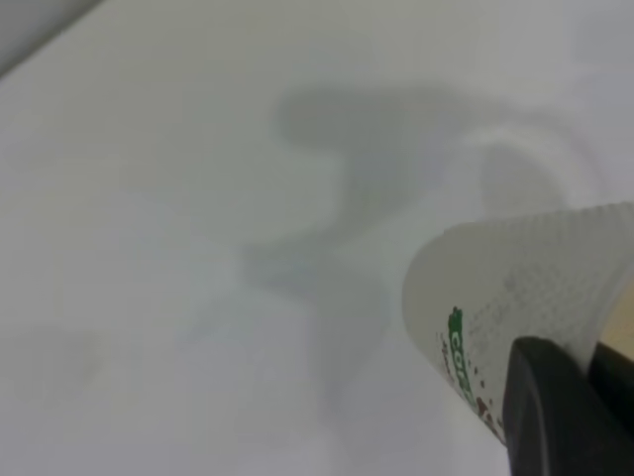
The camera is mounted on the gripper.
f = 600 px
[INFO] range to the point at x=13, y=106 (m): 0.343
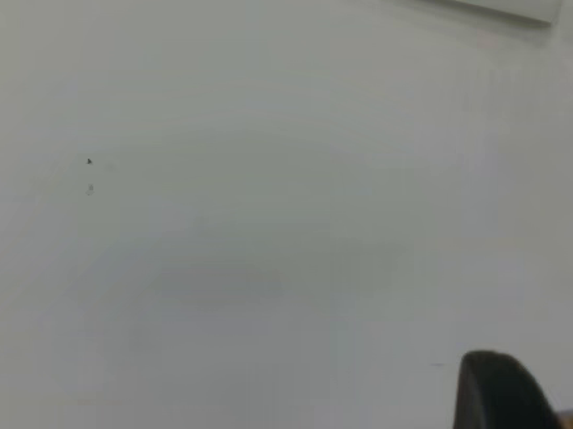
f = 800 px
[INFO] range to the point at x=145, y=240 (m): 0.525
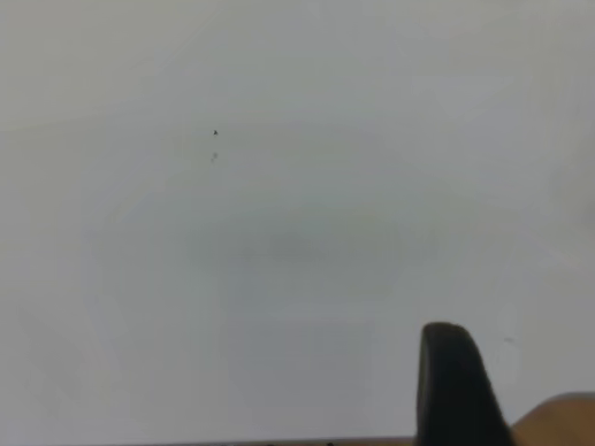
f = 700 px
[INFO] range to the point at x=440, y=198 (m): 0.524
